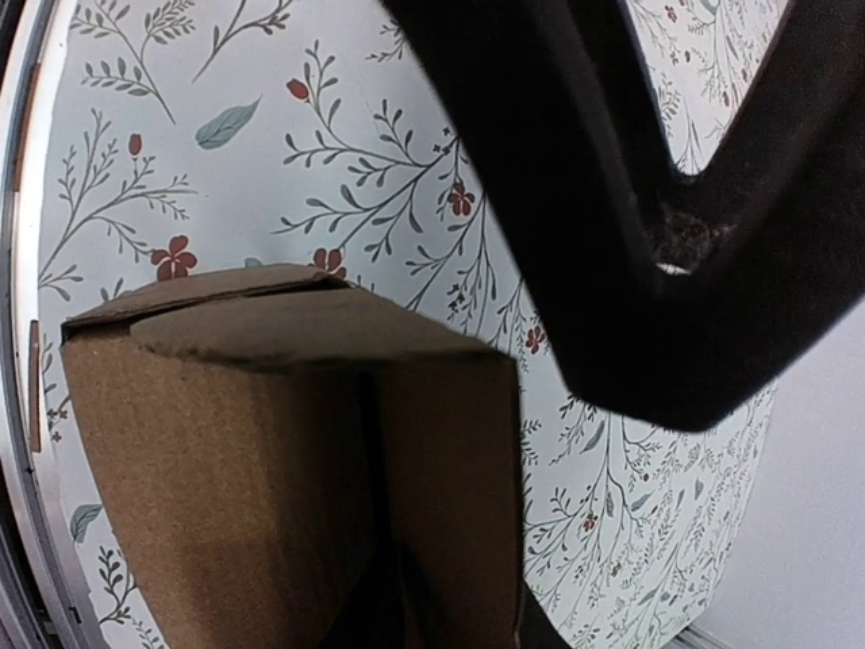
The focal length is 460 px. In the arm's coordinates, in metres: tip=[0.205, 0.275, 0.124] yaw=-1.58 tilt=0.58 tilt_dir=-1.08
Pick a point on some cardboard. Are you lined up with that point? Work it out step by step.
Cardboard: pixel (226, 388)
Spot straight below the gripper: (305, 408)
Gap right in the image ≈ -0.036 m
Gap up in the image ≈ 0.036 m
Image right, in the arm's axes = (cos(yaw), sin(yaw)) = (cos(-1.58), sin(-1.58)) = (-0.009, -1.000)
Image up, in the arm's axes = (-sin(yaw), cos(yaw)) = (1.000, -0.009)
Move = gap right · image right + gap up · image up = -0.036 · (-0.009, -1.000) + 0.036 · (1.000, -0.009) = (0.036, 0.036) m
Goal = tip + move = (0.205, 0.275) + (0.036, 0.036) = (0.241, 0.311) m
Distance to move = √(0.036² + 0.036²) = 0.051 m
Lined up (within 0.02 m)? 0.051 ≥ 0.02, so no
